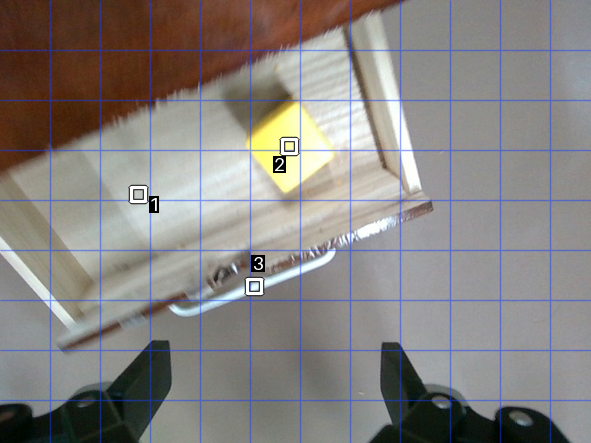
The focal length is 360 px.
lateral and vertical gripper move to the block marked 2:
0.4 cm to the right; 11.1 cm up
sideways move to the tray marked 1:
13.0 cm to the left
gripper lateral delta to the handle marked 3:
3.0 cm to the left
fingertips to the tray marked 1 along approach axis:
15.6 cm
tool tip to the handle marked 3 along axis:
16.2 cm
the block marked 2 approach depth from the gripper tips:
10.5 cm
